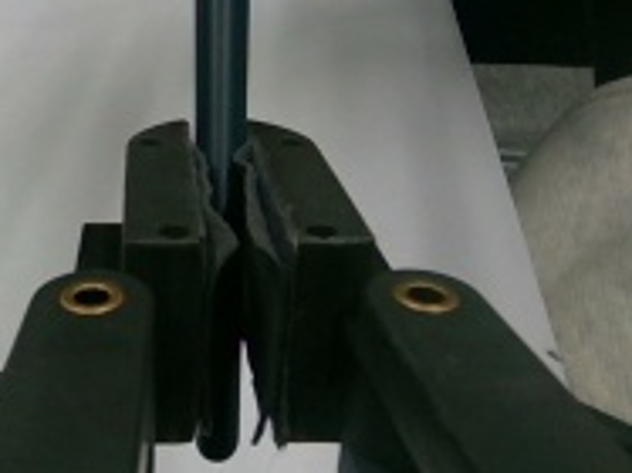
sensor-to-pixel (x=626, y=25) distance: 450 millimetres
pixel (x=187, y=248)/pixel (x=343, y=150) closer to camera: Pixel (x=187, y=248)
nearer to lens (pixel (x=562, y=238) / pixel (x=603, y=342)): Pixel (x=603, y=342)
camera-to-pixel (x=65, y=383) distance: 62 millimetres
pixel (x=468, y=136) distance from viewpoint: 280 millimetres
pixel (x=343, y=150) to pixel (x=603, y=342) straight line: 99 millimetres
